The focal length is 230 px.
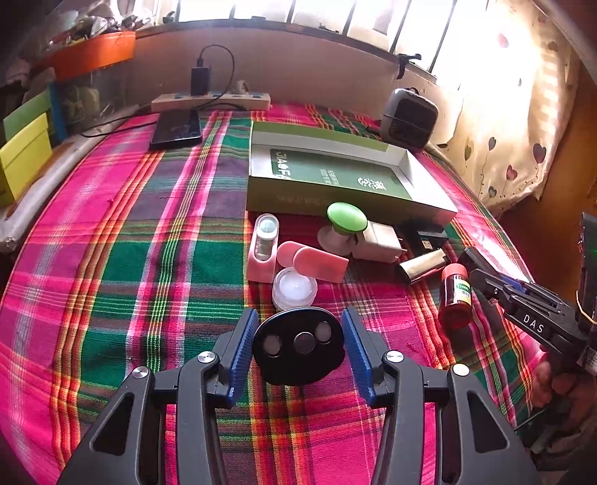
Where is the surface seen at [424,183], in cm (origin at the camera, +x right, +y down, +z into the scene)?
(18.0, -10.0, 28.0)

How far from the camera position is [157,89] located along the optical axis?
1.264 ft

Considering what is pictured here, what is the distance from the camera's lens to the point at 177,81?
38.6 cm

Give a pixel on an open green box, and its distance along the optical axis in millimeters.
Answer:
[336, 175], 264 millimeters

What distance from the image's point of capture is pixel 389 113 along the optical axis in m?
0.384

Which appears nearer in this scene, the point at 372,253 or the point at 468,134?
the point at 372,253

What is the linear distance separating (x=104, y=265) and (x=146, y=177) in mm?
120

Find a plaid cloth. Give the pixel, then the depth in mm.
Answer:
[112,261], 135 mm

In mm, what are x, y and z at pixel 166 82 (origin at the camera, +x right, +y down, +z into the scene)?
(-323, -422, 378)

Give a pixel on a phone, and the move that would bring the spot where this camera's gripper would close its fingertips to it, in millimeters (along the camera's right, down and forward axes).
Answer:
(175, 129), offset (-179, -217, 137)

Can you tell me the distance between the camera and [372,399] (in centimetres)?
6.0

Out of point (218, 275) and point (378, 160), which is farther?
point (378, 160)

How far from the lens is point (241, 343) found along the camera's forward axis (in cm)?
8.5

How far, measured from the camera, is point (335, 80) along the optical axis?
18.12 inches

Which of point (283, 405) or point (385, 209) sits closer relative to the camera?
point (283, 405)

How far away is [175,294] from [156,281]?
2.0 centimetres

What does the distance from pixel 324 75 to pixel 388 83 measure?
0.180 m

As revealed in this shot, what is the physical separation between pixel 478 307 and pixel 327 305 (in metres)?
0.175

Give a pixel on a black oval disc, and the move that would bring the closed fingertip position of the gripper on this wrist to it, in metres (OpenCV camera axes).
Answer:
[299,345], offset (0.001, 0.007, -0.031)

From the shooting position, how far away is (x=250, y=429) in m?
0.094

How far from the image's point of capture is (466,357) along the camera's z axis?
14.3 centimetres
